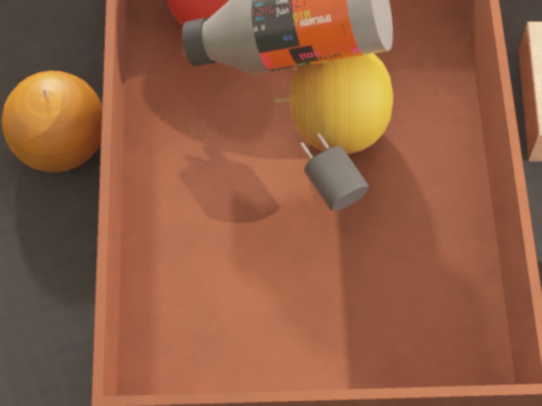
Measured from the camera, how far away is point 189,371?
776 mm

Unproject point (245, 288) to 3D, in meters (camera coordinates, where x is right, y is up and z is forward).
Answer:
(-0.017, -0.055, 0.803)

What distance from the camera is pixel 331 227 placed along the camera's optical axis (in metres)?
0.824

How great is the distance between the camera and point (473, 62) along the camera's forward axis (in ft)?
2.904

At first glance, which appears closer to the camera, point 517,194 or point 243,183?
point 517,194

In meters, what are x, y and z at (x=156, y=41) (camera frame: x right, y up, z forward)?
(-0.083, 0.116, 0.893)

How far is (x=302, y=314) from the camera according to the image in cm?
79.5

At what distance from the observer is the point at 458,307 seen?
798 millimetres

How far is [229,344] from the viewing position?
0.785 meters

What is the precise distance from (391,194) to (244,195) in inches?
3.91

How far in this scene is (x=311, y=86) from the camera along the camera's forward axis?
79.8cm

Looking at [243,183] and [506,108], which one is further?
[243,183]

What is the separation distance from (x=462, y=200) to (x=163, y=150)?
0.206m

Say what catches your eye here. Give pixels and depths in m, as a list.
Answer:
- bottle (288, 33): 0.768 m

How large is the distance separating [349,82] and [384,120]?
0.038 m

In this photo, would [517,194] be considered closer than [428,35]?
Yes

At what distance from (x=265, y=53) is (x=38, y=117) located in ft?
0.498

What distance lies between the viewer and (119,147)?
0.825m
